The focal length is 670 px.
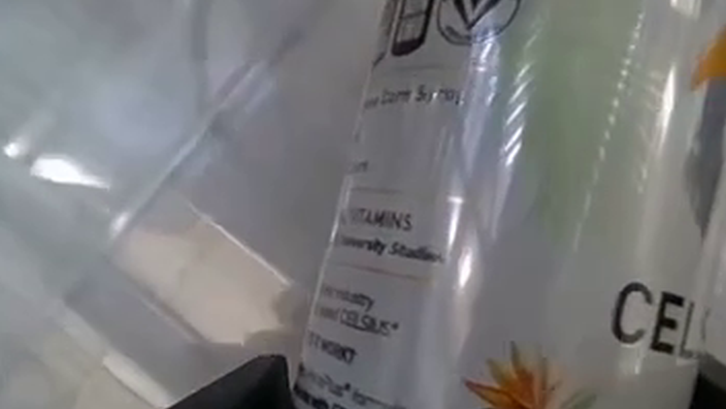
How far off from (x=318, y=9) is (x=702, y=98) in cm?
6.2

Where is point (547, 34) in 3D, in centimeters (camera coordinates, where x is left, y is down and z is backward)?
(-2.3, -2.1, -8.1)

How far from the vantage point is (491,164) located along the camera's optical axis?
80mm

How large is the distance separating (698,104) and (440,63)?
3.3 cm

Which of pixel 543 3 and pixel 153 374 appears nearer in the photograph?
pixel 543 3

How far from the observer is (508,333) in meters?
0.076

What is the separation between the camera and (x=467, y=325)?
7.7 centimetres

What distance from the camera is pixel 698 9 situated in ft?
0.272

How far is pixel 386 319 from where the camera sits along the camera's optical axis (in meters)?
0.081

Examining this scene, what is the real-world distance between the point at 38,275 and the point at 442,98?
0.243 feet

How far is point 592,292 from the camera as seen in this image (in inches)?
3.02

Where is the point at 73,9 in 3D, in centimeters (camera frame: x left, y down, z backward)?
(4.7, -3.1, -11.5)

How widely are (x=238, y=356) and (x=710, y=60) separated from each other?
83 millimetres

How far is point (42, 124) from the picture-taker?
0.114 meters

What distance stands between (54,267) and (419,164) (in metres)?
0.067

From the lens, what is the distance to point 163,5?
115mm

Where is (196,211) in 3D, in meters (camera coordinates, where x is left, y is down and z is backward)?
(0.027, 0.001, -0.113)

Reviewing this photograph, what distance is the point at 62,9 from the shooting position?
0.115m

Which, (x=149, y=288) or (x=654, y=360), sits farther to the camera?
(x=149, y=288)

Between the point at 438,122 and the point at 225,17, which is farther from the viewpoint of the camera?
the point at 225,17

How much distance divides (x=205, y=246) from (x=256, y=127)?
21 mm
